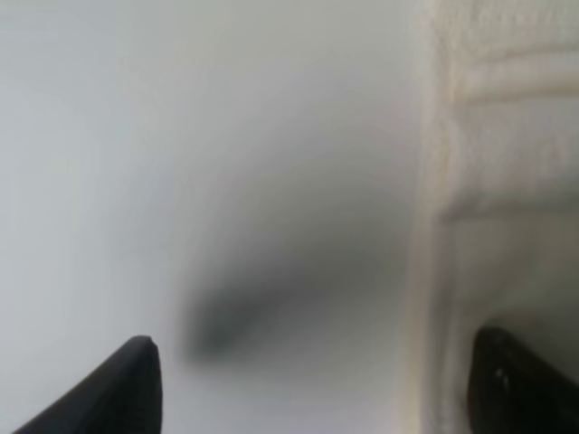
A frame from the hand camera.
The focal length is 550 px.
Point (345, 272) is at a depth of 117 millimeters.
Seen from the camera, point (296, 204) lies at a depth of 113 millimeters.
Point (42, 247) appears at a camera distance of 118 millimeters.
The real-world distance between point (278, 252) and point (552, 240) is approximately 56 millimeters.
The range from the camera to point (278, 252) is 117 millimeters.
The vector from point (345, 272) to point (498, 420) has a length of 40 millimeters.
